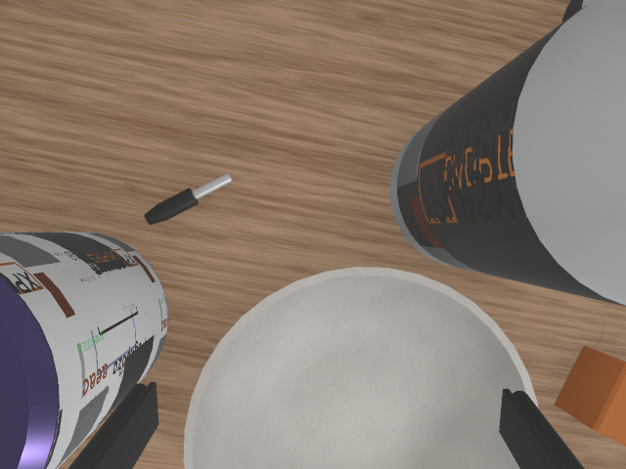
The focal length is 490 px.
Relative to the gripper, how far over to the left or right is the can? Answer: Left: 2.5 in
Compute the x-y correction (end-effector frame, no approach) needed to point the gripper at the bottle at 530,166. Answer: Right: 1.5 in, then up: 2.2 in
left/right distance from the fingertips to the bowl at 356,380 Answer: Right: 0.5 in
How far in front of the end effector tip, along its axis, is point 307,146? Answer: ~4.6 in
